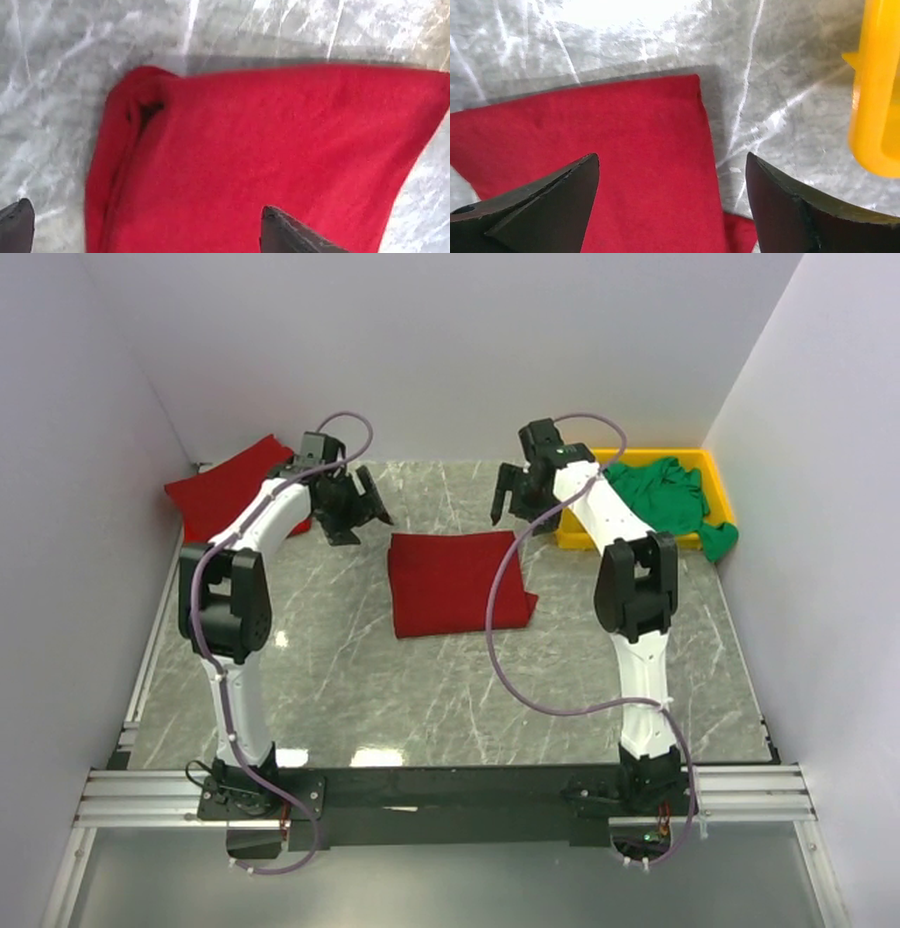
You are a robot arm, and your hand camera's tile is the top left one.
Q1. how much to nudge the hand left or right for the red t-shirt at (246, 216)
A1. Right by 55mm

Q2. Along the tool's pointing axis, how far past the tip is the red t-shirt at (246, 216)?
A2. 70mm

